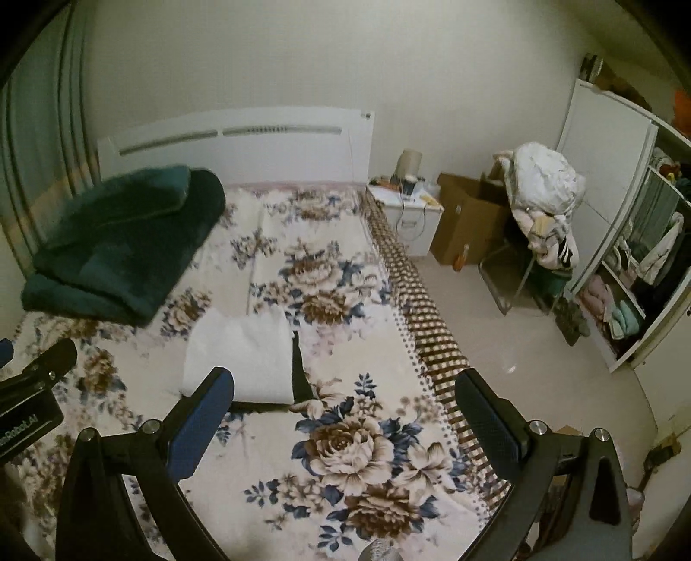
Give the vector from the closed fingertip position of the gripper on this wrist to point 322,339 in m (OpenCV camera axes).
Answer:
(-0.056, 0.096, 0.595)

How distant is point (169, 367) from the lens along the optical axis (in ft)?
1.924

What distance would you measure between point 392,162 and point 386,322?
1.274m

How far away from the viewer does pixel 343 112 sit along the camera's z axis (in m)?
1.301

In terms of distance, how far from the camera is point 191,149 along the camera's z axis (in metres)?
1.240

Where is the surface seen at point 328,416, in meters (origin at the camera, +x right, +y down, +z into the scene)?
(-0.031, 0.294, 0.572)

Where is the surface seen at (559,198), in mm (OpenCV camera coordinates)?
(1319, -567, 1128)

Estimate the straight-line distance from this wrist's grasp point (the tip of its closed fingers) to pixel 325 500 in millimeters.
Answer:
506

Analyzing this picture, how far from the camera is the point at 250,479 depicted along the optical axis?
1.432 ft

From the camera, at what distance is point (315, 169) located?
1477mm

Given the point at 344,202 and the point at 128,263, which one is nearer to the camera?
the point at 128,263

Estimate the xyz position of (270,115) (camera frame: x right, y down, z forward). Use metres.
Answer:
(-0.411, -1.008, 1.235)

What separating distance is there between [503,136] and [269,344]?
6.830 ft

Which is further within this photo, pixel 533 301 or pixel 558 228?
pixel 533 301

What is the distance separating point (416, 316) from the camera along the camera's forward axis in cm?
82.5

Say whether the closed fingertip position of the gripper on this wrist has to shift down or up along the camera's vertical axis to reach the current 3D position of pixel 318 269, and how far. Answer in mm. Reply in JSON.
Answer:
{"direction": "up", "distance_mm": 116}

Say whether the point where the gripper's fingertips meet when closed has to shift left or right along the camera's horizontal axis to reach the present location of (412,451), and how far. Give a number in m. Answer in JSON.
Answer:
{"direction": "right", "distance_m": 0.163}

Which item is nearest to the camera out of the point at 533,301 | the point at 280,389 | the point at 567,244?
the point at 280,389

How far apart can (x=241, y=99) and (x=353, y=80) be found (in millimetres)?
652

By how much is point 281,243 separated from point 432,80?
138.6 cm

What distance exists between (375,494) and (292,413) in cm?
27.3

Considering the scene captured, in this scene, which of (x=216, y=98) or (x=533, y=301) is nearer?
(x=216, y=98)

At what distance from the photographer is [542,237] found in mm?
1176

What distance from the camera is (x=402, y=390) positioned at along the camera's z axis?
63.4cm

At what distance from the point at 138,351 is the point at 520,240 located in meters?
2.012

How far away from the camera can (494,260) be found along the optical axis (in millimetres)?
1883

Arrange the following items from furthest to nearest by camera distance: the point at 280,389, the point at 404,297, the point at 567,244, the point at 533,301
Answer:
the point at 533,301, the point at 567,244, the point at 404,297, the point at 280,389
